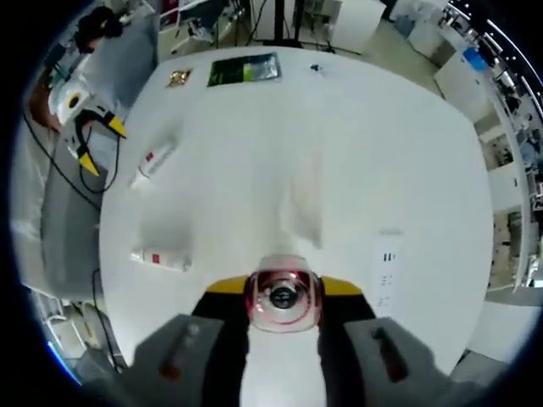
> i need the depth for the spot at x=183, y=108
Answer in millimeters. Roughly is fine. Number only.
287
> How much distance separates the camera from the spot at x=187, y=280 in millimeters? Roughly is fine. Number only.
231
> At what distance from the camera does the spot at x=380, y=164 appear in millimeters? Roughly is fine. Number only.
283
> Find the depth of the spot at x=234, y=169. Answer in millimeters. Roughly is fine. Number only.
267
> Estimate the camera's range to the spot at x=299, y=225. Answer in millimeters. Roughly is fine. Number only.
257
